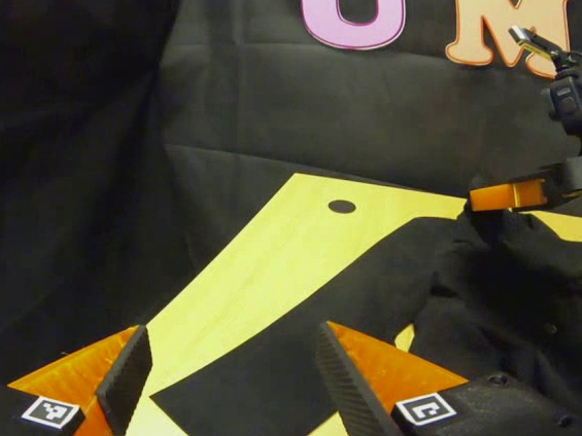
which farther pixel <108, 172> or pixel <147, 117>: pixel <147, 117>
closer to viewer pixel <186, 35> vs pixel <90, 383>: pixel <90, 383>
depth at pixel <362, 232>: 51.3 cm
lens-to-pixel <24, 289> distance: 42.0 cm
depth reading for pixel <14, 253>: 39.9 cm
